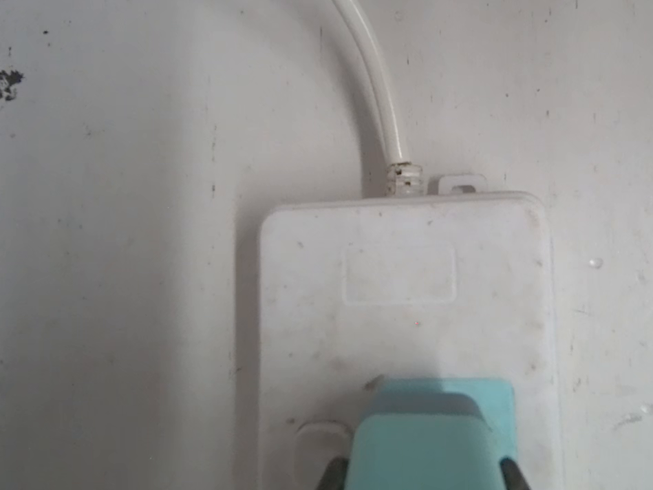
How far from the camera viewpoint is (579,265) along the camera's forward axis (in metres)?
0.132

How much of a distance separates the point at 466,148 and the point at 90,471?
0.159 m

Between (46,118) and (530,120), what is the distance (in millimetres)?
171

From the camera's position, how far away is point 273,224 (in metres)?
0.130

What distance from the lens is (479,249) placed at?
11.4cm

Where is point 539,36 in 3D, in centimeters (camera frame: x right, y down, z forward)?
(6.9, -6.4, 13.7)

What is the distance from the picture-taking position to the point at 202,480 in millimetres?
166

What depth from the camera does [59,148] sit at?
186mm

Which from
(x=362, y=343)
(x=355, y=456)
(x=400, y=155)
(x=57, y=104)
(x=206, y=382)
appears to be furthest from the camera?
(x=57, y=104)

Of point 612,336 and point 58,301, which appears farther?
point 58,301

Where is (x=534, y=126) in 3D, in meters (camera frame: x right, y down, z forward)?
(0.067, -0.035, 0.137)

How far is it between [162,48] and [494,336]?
0.480 ft

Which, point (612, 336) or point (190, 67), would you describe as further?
point (190, 67)

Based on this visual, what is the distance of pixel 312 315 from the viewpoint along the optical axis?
126mm

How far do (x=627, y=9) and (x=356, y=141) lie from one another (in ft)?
0.318

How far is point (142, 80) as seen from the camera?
0.584 feet

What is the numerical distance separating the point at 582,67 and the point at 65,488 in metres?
0.214

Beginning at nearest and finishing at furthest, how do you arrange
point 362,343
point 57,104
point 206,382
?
point 362,343 < point 206,382 < point 57,104

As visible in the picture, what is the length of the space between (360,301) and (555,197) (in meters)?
0.069

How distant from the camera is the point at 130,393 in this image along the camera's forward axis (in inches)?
6.89

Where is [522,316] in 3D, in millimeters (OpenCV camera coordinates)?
(49, 17, 110)

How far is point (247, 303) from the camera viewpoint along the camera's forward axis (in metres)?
0.164

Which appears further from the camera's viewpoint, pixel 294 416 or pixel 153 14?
pixel 153 14
